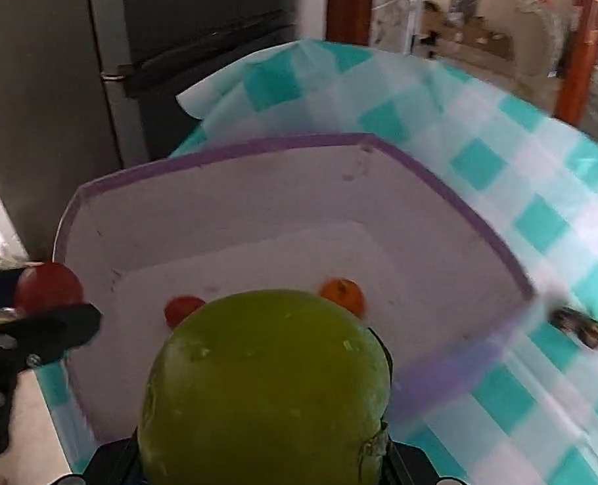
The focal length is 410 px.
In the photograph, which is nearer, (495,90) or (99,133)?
(495,90)

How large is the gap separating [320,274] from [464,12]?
18.217 feet

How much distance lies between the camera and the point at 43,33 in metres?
0.54

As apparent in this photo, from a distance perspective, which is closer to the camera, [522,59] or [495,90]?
[495,90]

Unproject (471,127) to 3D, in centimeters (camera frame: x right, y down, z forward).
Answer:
(23.2, -16.2, 49.9)

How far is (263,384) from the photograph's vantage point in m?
0.08

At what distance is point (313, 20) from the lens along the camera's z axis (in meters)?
1.10

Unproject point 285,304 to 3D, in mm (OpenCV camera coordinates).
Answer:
(-3, 15, 94)

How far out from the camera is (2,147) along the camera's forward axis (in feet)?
2.58

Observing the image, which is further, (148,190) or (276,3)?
(276,3)

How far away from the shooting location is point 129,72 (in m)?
0.56

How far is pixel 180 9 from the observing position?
2.012 ft

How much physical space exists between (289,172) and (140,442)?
351 millimetres

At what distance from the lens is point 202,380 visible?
79mm

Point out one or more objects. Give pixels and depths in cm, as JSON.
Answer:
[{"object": "box", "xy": [488, 242], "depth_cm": 30.9}, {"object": "teal checked tablecloth", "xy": [554, 189], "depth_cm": 43.5}, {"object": "dark fridge", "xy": [192, 6], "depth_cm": 64.4}, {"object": "big green fruit", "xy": [265, 432], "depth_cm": 7.3}]

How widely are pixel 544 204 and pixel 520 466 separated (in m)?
0.32

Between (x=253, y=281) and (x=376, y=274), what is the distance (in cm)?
12.9

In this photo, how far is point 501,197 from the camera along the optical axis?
0.47m
